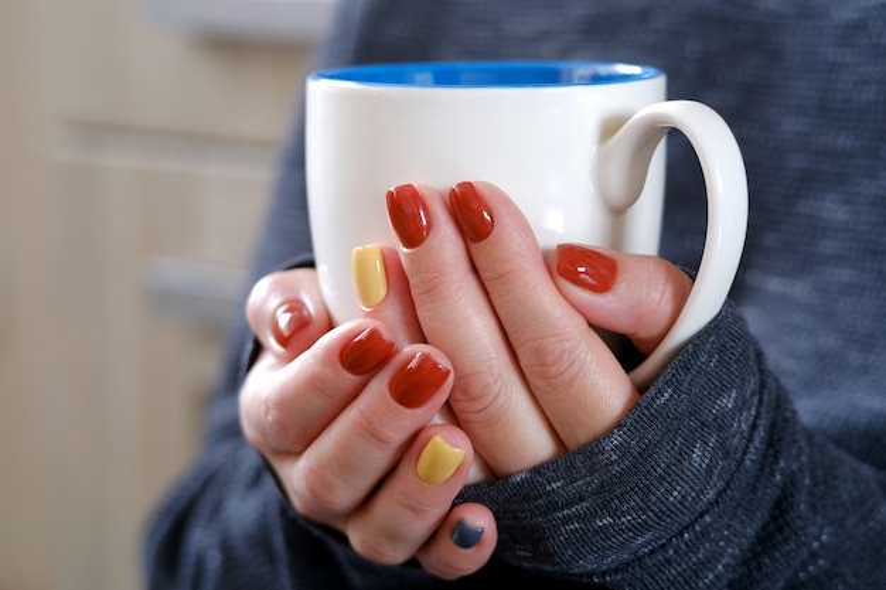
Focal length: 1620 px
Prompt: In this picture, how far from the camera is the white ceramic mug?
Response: Approx. 42.3 cm.

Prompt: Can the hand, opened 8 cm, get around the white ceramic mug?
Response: No.

